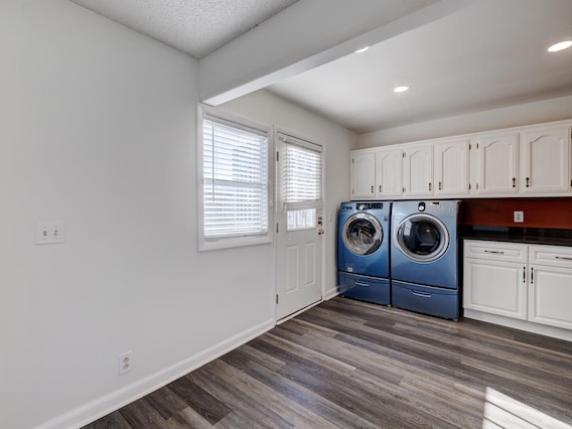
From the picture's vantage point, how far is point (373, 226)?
363cm

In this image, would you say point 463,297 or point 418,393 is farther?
point 463,297

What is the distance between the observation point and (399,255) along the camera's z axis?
134 inches

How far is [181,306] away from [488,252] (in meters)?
3.09

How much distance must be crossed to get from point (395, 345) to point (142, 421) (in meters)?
2.04

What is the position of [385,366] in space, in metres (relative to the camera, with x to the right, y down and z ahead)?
(0.79, 1.20, 2.21)

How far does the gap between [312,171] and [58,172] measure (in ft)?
8.30

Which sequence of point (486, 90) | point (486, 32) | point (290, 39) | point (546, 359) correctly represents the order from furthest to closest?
point (486, 90) → point (546, 359) → point (486, 32) → point (290, 39)

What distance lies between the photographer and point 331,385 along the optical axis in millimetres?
1979

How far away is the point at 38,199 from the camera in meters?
1.45

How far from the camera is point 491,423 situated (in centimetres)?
163

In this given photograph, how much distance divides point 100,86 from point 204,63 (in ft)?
2.56

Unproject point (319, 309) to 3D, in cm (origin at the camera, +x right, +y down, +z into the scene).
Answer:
(41, 116, 341)

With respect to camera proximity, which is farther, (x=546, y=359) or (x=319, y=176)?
(x=319, y=176)

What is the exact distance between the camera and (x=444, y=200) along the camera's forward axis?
3.18 meters

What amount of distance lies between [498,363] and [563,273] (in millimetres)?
1126

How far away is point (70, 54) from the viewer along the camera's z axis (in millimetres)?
1546

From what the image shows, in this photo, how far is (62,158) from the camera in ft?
4.99

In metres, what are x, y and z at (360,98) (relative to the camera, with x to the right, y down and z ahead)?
(0.79, -1.25, 2.99)

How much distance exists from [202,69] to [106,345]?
2021mm

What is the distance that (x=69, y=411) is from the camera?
1.56 m

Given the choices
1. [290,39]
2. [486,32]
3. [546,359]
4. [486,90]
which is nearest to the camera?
[290,39]

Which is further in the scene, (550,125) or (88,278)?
(550,125)
